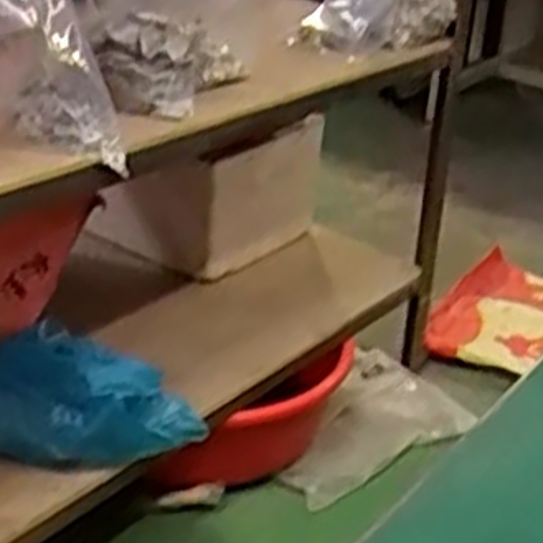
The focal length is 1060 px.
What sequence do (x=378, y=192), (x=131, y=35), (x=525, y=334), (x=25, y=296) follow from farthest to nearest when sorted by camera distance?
(x=378, y=192) → (x=525, y=334) → (x=25, y=296) → (x=131, y=35)

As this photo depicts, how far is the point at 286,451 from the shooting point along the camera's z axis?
1515 mm

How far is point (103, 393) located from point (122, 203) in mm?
549

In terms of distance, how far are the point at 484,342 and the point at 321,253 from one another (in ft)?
1.19

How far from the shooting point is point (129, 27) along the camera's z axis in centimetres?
110.4

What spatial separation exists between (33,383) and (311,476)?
0.48 meters

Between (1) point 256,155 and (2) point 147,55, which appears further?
(1) point 256,155

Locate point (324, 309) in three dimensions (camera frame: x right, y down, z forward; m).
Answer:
(0.080, 0.057, 1.611)

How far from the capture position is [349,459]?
5.029 feet

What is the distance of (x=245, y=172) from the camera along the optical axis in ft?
5.18

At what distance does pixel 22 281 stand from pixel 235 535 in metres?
0.44

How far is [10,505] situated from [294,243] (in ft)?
2.51

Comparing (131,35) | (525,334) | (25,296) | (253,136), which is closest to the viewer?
(131,35)

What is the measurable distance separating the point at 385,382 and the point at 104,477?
697 millimetres

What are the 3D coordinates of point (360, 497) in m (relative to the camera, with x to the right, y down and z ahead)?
(0.125, 0.316, 1.491)

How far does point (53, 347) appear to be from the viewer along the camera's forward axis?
3.895 ft

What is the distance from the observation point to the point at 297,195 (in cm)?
178.8

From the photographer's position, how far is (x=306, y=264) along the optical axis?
172.0 cm

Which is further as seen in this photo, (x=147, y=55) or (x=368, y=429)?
(x=368, y=429)

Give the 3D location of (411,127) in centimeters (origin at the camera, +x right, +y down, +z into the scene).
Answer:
(35.9, -36.8, 269.4)

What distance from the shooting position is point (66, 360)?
1175 mm

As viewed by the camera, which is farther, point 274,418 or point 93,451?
point 274,418

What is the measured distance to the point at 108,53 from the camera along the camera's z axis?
110.4cm
